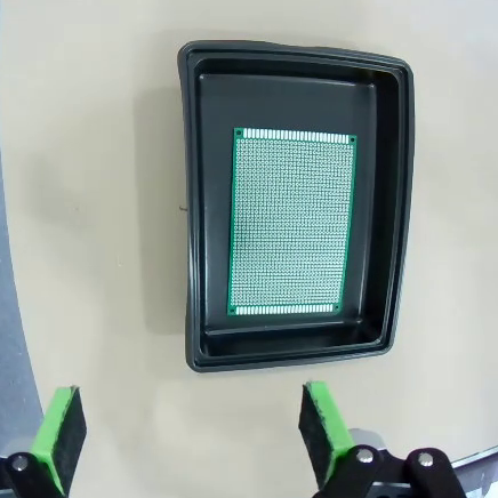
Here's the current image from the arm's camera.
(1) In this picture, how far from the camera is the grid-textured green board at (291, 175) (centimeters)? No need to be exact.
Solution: 24 cm.
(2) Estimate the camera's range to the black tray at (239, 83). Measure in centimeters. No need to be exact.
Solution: 22 cm.
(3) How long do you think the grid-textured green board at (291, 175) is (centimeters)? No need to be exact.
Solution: 12 cm.
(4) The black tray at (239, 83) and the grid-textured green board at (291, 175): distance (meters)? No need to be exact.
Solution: 0.06 m.
